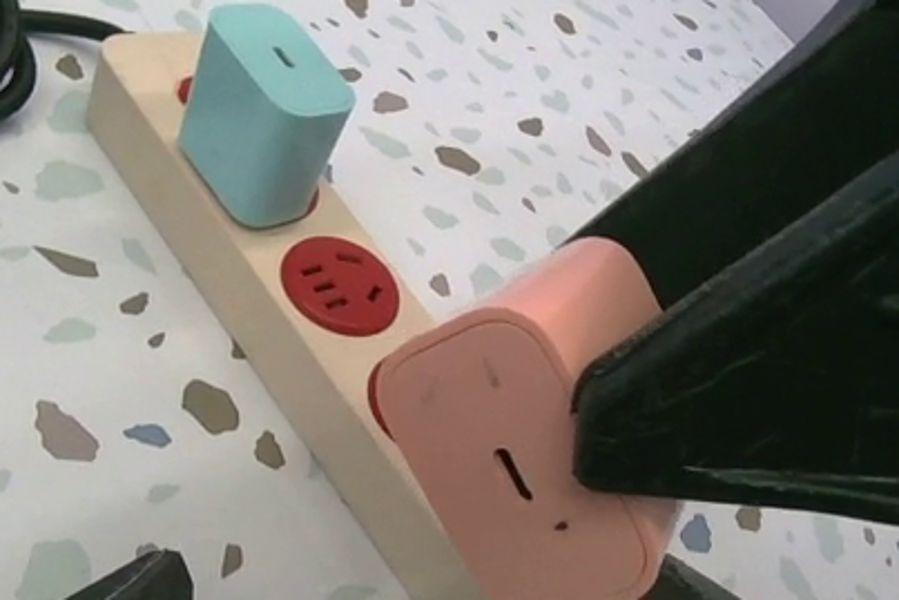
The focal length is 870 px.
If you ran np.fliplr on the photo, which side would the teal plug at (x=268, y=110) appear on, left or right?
right
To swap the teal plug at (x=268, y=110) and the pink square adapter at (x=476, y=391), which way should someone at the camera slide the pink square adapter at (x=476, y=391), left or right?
left
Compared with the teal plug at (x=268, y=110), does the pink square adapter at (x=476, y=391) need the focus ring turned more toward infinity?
no
